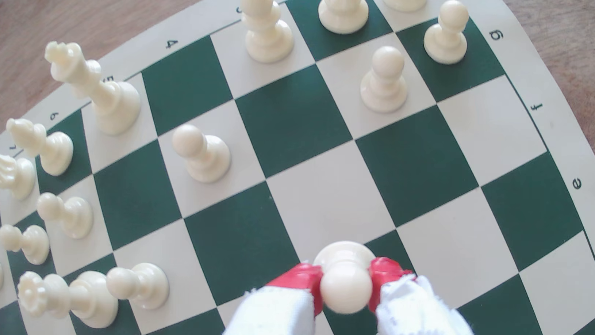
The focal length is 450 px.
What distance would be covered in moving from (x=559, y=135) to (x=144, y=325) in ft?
0.635

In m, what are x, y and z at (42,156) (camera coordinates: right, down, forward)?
(-0.124, -0.007, 0.182)

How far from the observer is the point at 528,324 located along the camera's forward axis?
14.7cm

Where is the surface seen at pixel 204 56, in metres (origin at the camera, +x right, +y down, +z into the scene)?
(-0.043, -0.051, 0.196)

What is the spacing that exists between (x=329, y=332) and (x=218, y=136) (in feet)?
0.295

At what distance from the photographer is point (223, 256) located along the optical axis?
0.170m

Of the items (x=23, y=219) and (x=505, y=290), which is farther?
(x=23, y=219)

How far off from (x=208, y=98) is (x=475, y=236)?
0.124 m

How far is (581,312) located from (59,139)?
0.815 feet

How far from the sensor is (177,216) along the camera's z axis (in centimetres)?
17.7

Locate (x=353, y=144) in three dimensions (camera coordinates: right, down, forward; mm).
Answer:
(22, -9, 176)

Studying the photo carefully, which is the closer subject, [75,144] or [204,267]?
[204,267]

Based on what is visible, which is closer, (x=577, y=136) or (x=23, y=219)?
(x=577, y=136)

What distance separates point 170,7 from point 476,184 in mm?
168

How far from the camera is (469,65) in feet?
0.587

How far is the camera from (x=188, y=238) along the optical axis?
6.85 inches

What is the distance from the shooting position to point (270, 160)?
178mm

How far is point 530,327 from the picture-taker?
0.480 ft

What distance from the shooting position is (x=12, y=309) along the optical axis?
17.6 centimetres

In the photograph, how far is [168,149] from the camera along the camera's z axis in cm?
18.6

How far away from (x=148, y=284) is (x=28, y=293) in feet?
0.176
